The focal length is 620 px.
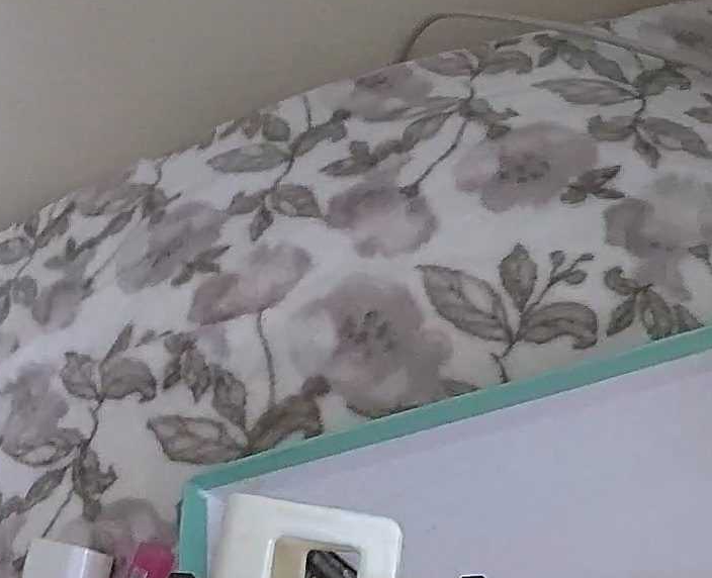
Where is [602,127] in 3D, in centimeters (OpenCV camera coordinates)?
(13.5, -9.5, 32.1)

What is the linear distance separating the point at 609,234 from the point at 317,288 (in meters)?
0.15

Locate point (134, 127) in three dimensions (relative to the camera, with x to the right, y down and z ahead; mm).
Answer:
(-169, -132, 456)

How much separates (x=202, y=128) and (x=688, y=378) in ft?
1.24

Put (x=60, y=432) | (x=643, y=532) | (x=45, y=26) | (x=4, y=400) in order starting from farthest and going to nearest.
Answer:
(x=45, y=26) → (x=4, y=400) → (x=60, y=432) → (x=643, y=532)

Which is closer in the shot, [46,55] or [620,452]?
[620,452]

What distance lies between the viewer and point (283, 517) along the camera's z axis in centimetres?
11.2

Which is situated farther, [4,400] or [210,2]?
[210,2]

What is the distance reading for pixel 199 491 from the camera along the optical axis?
0.24m

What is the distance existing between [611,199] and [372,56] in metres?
0.22

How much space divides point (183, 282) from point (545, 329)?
0.667 feet

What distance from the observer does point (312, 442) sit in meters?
0.23

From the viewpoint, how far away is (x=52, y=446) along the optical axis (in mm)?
315

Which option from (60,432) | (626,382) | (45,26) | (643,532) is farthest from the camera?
(45,26)

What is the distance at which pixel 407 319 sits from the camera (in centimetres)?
28.7

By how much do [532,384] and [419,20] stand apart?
0.30 meters

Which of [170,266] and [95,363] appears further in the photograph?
[170,266]

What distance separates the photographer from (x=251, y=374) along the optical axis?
298 mm

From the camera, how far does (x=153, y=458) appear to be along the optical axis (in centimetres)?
29.0

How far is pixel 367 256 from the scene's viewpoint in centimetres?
31.6

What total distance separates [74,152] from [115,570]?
0.34 metres

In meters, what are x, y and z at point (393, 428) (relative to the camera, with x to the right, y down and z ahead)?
(0.015, 0.053, 0.232)

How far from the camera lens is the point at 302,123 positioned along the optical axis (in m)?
0.40
